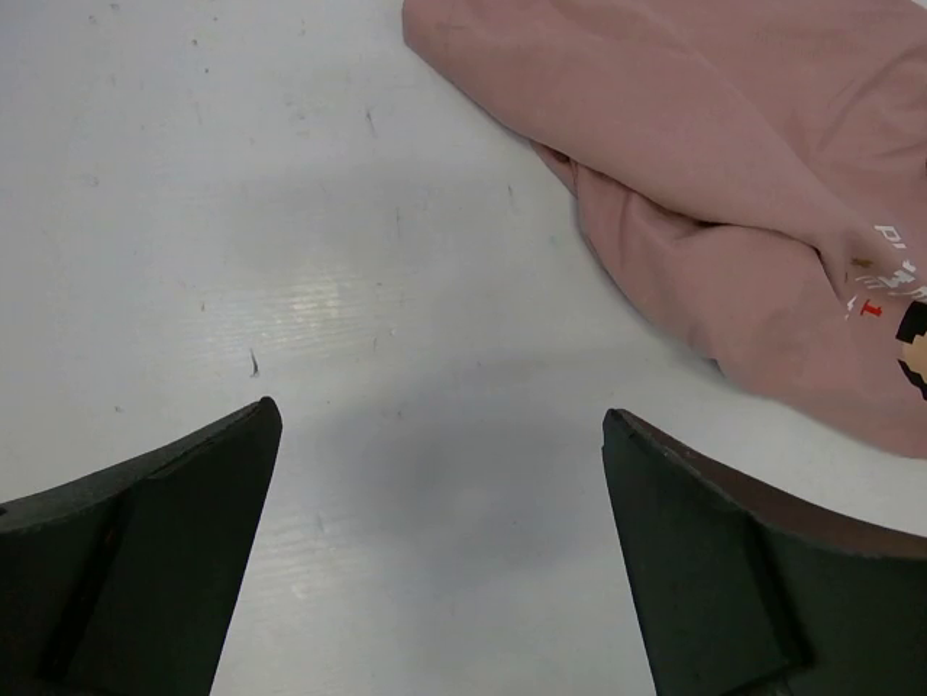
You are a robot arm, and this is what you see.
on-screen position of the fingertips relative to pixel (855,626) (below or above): above
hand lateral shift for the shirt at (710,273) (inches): 5.2 to the right
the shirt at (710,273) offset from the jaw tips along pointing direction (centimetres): 13.6
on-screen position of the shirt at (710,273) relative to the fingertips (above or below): above
